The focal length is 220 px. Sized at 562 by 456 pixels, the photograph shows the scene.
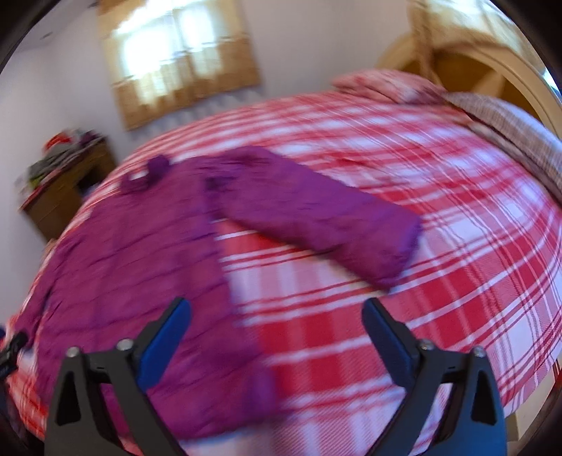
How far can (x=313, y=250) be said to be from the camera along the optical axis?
9.37 inches

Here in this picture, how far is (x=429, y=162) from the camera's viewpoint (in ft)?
1.073

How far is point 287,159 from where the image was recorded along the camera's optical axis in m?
0.343

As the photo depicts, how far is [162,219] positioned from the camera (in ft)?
0.997

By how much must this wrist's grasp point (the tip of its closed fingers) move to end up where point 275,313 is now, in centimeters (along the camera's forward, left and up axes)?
(6.5, -0.1, -3.3)

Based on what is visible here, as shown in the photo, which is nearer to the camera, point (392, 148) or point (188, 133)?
point (392, 148)

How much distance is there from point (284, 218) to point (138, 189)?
38.5 centimetres

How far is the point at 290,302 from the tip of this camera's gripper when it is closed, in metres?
0.076

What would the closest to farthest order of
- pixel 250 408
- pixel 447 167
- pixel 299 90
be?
pixel 250 408
pixel 447 167
pixel 299 90

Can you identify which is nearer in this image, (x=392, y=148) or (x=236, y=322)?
(x=236, y=322)

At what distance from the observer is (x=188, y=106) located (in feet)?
5.600

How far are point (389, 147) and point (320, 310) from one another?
1.310ft

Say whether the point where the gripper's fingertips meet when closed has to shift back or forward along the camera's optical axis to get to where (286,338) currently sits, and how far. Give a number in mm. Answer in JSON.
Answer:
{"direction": "forward", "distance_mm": 46}

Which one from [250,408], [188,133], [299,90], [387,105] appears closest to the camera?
[250,408]

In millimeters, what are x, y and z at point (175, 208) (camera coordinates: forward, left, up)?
(311, 153, 49)

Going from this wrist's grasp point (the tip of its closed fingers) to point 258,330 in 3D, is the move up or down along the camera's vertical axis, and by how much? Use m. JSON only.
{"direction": "down", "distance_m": 0.046}

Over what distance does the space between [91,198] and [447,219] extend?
1.078 meters

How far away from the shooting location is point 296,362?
6.18 inches

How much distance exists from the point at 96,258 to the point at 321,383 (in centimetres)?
40.0

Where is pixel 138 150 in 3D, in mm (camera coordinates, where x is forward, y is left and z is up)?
(1022, 804, 536)

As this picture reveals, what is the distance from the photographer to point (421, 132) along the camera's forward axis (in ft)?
1.460

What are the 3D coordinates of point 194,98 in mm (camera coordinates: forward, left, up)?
(1610, 742, 1334)

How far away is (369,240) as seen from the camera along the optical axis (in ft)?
0.625

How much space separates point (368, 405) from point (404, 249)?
13.9cm

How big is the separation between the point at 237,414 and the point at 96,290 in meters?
0.273

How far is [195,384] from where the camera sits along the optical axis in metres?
0.141
